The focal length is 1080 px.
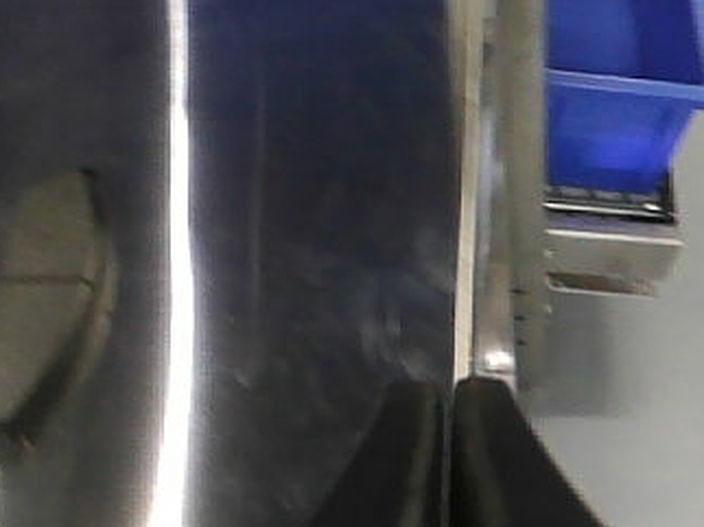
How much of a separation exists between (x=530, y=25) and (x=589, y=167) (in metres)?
0.52

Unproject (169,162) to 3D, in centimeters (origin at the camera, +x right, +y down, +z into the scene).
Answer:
(-7.2, -4.0, 43.1)

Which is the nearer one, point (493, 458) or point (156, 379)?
point (493, 458)

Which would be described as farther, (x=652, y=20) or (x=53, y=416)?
(x=652, y=20)

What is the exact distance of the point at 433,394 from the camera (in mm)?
112

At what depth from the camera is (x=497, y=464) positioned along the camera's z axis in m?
0.10

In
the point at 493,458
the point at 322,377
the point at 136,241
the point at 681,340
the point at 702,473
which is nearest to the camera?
the point at 493,458

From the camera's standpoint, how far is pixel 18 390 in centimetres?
36.9

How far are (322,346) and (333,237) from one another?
0.05 m

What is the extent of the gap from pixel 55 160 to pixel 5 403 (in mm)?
110

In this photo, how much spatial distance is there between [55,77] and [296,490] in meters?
0.22

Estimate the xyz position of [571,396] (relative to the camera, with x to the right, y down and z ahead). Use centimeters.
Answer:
(25.1, 15.3, 123.9)

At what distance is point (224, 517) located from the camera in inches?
13.67

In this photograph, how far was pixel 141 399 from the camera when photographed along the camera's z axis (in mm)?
372

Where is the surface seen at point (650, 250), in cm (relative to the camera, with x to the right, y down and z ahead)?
(30.5, -1.3, 109.4)

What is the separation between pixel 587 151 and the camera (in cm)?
107.9

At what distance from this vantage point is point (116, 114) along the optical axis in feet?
1.47

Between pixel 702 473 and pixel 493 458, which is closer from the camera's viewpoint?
pixel 493 458

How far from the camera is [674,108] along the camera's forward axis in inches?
38.99

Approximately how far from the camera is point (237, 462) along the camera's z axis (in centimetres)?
35.6

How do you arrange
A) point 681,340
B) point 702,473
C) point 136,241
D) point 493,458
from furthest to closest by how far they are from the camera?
point 681,340
point 702,473
point 136,241
point 493,458

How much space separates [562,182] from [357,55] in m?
0.69

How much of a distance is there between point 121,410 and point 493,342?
133 millimetres
